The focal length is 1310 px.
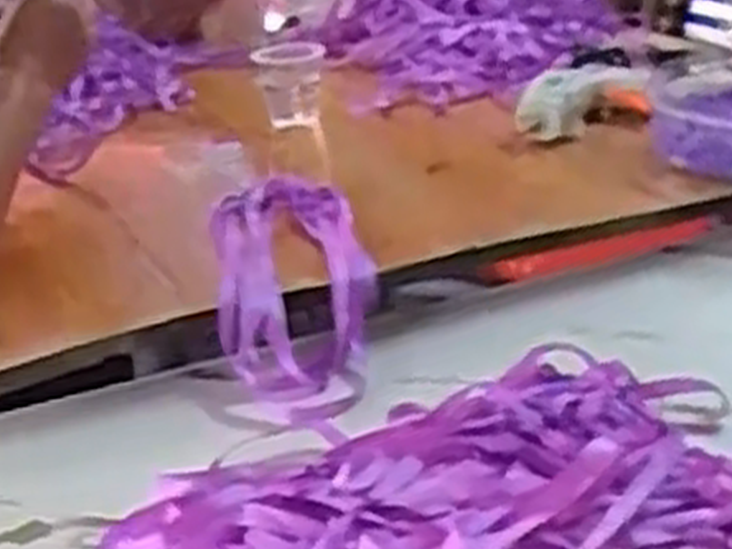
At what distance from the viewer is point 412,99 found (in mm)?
1337

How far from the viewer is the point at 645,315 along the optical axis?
872 millimetres

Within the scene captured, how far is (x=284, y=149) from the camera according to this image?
1287 mm

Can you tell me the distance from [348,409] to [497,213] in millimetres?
392

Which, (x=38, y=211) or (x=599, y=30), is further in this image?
(x=599, y=30)

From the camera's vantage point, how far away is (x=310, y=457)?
0.725 m

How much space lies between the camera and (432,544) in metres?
0.576

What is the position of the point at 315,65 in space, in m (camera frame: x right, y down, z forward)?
(-0.050, -0.207, 1.299)

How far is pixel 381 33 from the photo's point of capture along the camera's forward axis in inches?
59.72

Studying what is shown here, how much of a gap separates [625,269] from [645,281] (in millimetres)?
39

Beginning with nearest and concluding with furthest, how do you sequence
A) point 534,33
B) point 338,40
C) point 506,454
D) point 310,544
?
point 310,544 < point 506,454 < point 534,33 < point 338,40

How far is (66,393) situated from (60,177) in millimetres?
395

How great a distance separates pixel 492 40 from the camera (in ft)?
4.655

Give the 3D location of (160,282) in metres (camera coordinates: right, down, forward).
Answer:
(-0.141, 0.006, 0.890)

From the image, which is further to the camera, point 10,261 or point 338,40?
point 338,40

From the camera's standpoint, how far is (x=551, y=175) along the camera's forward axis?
115.5 centimetres

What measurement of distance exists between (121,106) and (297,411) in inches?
28.79

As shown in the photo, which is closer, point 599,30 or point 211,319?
point 211,319

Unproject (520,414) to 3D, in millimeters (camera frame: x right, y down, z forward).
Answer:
(82, 75, 705)

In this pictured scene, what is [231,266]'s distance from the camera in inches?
34.78

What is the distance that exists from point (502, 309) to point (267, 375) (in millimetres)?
180

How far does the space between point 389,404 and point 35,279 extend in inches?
12.59

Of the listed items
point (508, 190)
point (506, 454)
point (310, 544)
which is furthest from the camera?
point (508, 190)
